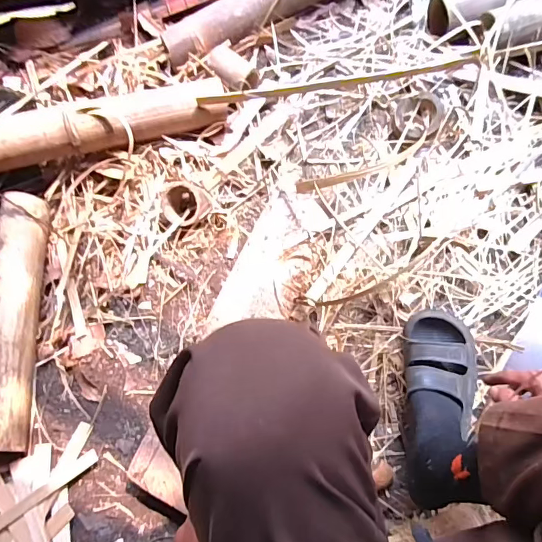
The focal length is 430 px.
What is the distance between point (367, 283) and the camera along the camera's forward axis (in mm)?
682

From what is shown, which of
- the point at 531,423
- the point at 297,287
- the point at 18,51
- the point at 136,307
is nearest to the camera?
the point at 531,423

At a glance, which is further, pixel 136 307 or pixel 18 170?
pixel 18 170

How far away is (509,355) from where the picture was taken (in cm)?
66.4

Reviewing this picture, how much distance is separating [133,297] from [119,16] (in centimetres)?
57.1

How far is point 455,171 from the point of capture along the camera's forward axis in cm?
77.8

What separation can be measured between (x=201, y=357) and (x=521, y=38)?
2.868 feet

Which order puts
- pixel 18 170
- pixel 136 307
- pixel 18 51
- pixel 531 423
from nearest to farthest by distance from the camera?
pixel 531 423
pixel 136 307
pixel 18 170
pixel 18 51

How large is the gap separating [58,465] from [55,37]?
32.59 inches

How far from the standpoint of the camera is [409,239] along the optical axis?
2.269 feet

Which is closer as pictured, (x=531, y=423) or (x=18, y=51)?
(x=531, y=423)

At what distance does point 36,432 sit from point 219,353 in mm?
661

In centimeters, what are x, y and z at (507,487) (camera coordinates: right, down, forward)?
(22.9, 20.9, 36.5)

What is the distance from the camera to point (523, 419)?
1.184 ft

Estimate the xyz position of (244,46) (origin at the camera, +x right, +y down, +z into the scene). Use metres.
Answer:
(-0.044, -0.421, 0.923)

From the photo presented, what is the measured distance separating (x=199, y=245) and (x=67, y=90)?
0.446m

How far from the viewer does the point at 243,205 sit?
2.687 feet

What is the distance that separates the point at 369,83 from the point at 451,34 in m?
0.160

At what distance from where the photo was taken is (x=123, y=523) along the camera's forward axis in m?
0.644

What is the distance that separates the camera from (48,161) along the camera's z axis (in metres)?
0.849

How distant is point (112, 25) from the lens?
3.273 ft

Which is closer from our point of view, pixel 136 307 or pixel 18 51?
pixel 136 307

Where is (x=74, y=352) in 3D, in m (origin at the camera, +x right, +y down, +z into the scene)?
(-0.329, 0.146, 0.740)
